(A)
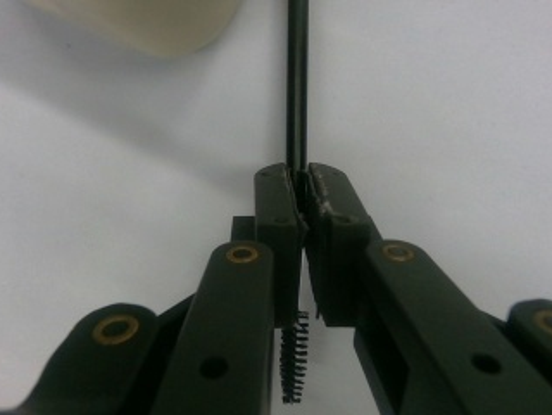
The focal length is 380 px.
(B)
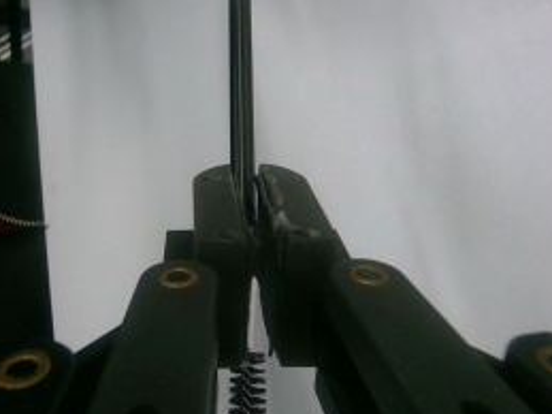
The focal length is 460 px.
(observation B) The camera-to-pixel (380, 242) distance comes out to 7.0 inches.
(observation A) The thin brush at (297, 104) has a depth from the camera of 4.2 inches.
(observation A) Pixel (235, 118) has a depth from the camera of 4.4 inches.
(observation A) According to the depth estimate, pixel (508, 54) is 4.2 inches from the camera.
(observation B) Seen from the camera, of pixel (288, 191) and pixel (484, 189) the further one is pixel (484, 189).
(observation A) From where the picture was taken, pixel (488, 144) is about 4.2 inches away.
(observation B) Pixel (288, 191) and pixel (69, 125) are 7.3 inches apart.
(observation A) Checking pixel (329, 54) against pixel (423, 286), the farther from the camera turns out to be pixel (329, 54).
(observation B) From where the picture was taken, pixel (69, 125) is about 9.4 inches away.
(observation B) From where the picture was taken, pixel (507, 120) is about 7.1 inches away.
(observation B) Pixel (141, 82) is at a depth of 9.3 inches.
